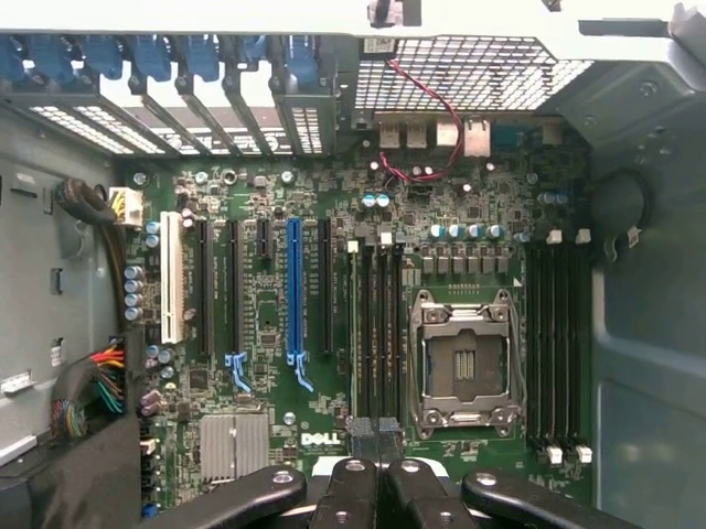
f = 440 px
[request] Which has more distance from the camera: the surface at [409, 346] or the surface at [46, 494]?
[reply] surface at [409, 346]
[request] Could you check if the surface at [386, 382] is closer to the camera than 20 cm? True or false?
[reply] false
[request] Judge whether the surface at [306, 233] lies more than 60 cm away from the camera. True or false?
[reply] false
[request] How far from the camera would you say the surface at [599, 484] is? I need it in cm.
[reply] 30.2
